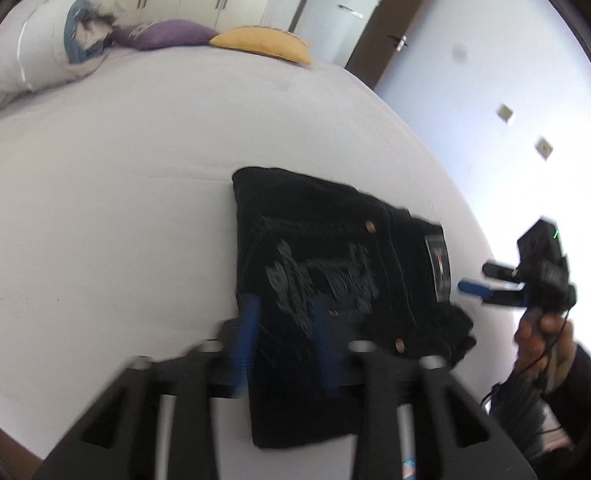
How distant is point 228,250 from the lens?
0.725 ft

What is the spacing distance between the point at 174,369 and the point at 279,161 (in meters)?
0.314

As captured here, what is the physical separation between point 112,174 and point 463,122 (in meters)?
1.831

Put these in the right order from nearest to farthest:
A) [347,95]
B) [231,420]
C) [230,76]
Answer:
[231,420] → [230,76] → [347,95]

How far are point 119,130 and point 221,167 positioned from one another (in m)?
0.192

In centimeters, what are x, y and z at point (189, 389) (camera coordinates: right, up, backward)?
(-3.0, -4.3, -5.4)

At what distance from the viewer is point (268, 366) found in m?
0.138

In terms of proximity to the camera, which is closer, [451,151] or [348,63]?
[451,151]

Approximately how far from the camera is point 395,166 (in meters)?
0.478

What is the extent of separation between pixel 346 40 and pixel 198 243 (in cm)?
407.9

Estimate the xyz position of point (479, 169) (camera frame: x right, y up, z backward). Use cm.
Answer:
(116.1, 43.7, -111.8)

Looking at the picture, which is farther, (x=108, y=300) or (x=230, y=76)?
(x=230, y=76)

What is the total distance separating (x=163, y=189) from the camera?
23.4cm

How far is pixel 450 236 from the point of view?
39.6 centimetres

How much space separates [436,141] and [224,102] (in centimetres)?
161.7

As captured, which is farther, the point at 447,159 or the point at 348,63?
the point at 348,63

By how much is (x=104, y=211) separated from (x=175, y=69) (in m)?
0.518

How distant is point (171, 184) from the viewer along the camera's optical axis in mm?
242

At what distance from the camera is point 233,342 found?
0.259ft

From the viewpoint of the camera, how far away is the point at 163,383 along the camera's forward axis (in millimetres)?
62

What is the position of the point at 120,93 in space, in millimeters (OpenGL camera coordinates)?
(-361, 309, -325)

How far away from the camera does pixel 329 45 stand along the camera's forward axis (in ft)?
9.025

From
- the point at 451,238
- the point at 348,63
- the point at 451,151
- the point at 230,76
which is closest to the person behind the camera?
the point at 451,238
